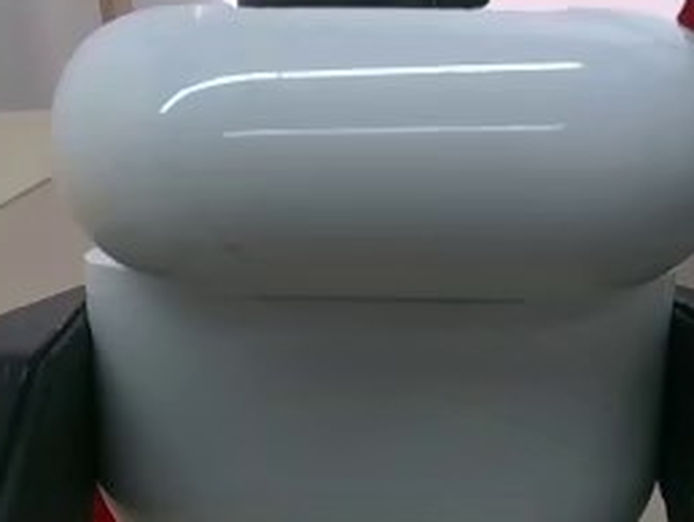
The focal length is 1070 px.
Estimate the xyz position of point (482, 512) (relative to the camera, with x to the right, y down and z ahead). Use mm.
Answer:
(11, 21, 89)

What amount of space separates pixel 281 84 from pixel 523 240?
0.020m

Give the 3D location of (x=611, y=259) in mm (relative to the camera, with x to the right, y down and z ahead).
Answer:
(19, 0, 78)

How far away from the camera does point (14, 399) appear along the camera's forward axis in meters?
0.073

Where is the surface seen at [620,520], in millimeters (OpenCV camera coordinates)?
(23, 22, 90)

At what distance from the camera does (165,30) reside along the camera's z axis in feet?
0.252

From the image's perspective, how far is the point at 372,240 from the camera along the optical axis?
76mm

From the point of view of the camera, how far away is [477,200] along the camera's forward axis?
0.243 feet

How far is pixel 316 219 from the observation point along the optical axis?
0.075 metres

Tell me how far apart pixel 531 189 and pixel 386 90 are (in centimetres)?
1.2

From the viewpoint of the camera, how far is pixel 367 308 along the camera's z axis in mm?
85

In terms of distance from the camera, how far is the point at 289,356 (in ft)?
0.282

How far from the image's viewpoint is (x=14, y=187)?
631mm

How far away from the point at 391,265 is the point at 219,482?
0.026m

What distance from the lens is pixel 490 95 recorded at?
2.90 inches

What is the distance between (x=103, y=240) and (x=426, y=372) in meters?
0.028
